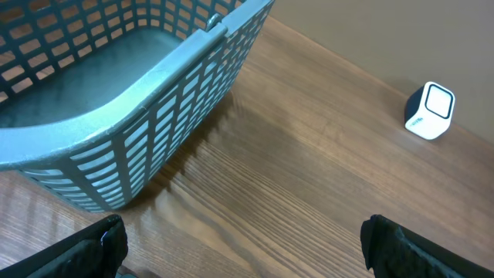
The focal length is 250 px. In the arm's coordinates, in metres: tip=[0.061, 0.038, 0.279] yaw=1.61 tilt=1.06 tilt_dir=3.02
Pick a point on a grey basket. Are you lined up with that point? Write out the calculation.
Grey basket: at (116, 79)
Where the gripper would land, going straight down: below the image
Gap right in the image: about -0.165 m
Gap up in the image: about 0.303 m
Image right, in the arm's axes = (cos(yaw), sin(yaw)) = (cos(1.61), sin(1.61)) = (-0.039, 0.999)
Image up, in the arm's axes = (-sin(yaw), cos(yaw)) = (-0.999, -0.039)
Move = gap right * image right + gap up * image up = -0.165 * (-0.039, 0.999) + 0.303 * (-0.999, -0.039) = (-0.296, -0.177) m
Goal = tip + move = (0.061, 0.038) + (-0.296, -0.177) = (-0.235, -0.139) m
Length of the move = sqrt((-0.296)^2 + (-0.177)^2) = 0.345 m
Lined up (within 0.02 m)? 0.345 >= 0.02, so no
